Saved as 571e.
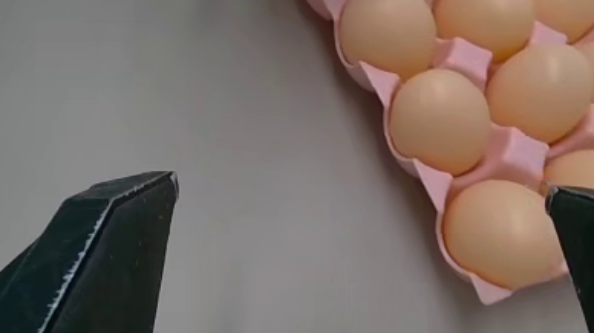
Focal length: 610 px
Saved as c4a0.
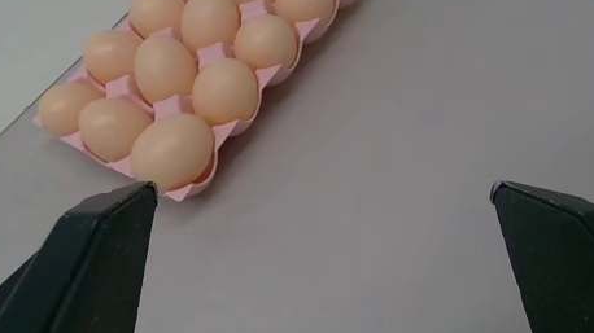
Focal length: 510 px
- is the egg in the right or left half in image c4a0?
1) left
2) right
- 1) left
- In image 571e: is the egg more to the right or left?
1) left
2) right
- 2) right
